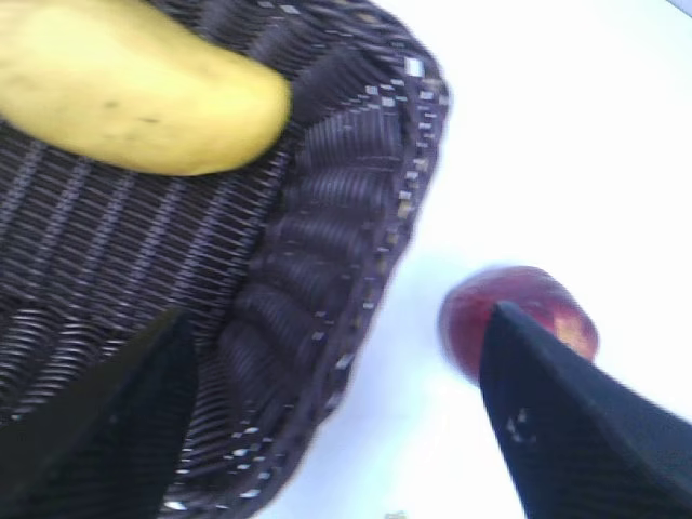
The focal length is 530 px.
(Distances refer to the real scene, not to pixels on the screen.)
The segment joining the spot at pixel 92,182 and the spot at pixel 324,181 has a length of 11 centimetres.
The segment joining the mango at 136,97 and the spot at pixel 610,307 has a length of 31 centimetres.
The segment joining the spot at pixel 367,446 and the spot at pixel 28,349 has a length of 18 centimetres.
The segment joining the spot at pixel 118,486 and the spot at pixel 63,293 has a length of 19 centimetres.
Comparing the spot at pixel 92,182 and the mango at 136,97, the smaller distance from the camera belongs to the mango at 136,97.
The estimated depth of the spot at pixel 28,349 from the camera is 22 centimetres.
